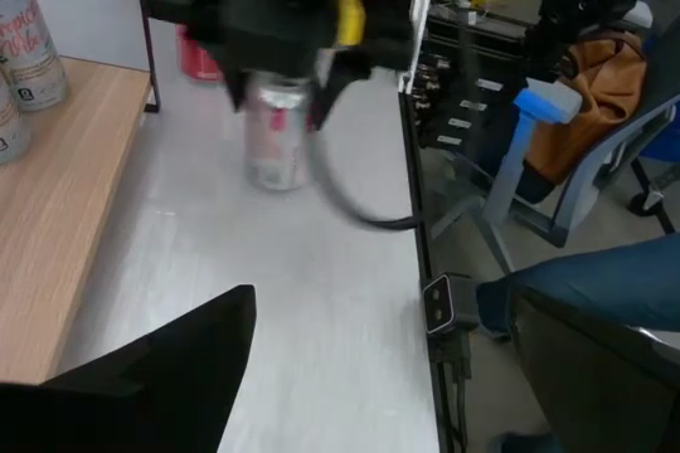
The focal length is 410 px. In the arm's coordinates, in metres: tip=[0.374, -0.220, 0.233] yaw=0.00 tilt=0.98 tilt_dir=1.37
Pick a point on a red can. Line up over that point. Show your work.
Red can: pixel (199, 67)
Going straight down, the gripper lands at: (265, 433)
Error right in the image ≈ -0.111 m
Error up in the image ≈ 0.350 m
Image right, in the arm's axes = (cos(yaw), sin(yaw)) = (cos(0.00), sin(0.00)) = (1.000, 0.000)
Image up, in the arm's axes = (-sin(yaw), cos(yaw)) = (0.000, 1.000)
Move = error right * image right + error up * image up = -0.111 * (1.000, 0.000) + 0.350 * (0.000, 1.000) = (-0.111, 0.350) m
Target = tip + move = (0.374, -0.220) + (-0.111, 0.350) = (0.263, 0.130) m
Length of the move = sqrt((-0.111)^2 + 0.350^2) = 0.367 m
Already lined up (within 0.02 m)? 0.367 >= 0.02, so no
